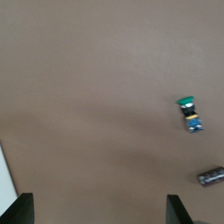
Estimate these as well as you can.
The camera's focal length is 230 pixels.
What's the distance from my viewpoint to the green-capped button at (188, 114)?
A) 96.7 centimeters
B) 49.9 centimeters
B
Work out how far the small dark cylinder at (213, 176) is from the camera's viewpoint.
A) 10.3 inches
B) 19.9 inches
B
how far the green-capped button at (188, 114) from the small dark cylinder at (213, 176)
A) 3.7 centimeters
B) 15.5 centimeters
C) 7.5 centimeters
B
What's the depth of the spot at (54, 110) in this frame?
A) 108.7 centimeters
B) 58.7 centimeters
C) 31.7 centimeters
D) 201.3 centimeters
B
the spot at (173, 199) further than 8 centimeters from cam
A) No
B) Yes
B
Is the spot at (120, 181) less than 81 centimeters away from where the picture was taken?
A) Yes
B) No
A
